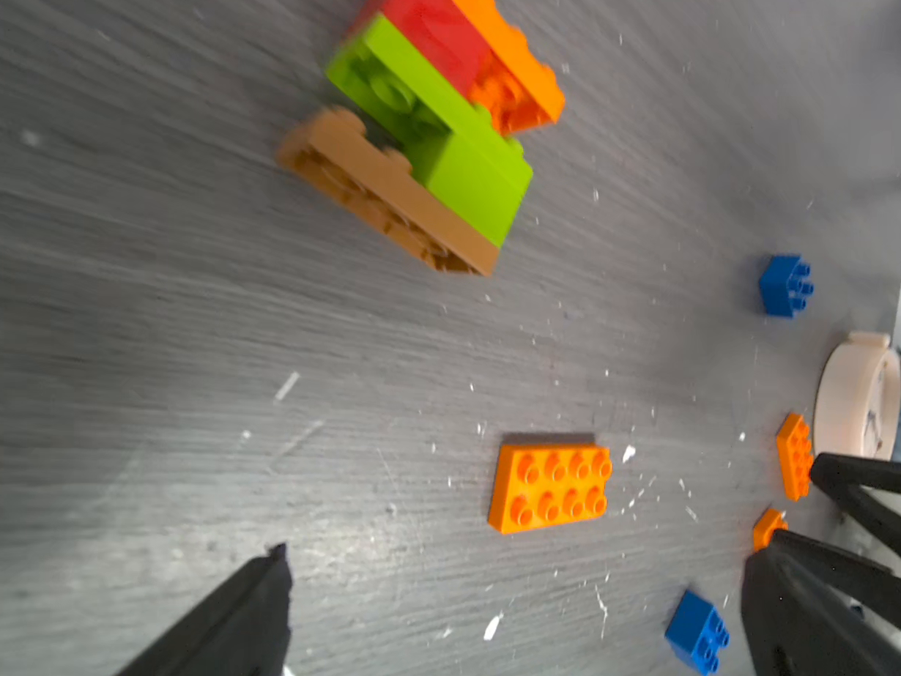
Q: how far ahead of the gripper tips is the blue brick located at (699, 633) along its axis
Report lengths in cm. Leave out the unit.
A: 12.2
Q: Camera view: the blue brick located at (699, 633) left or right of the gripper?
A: right
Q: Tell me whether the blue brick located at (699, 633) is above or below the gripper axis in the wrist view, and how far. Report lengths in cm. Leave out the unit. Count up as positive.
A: -21.4
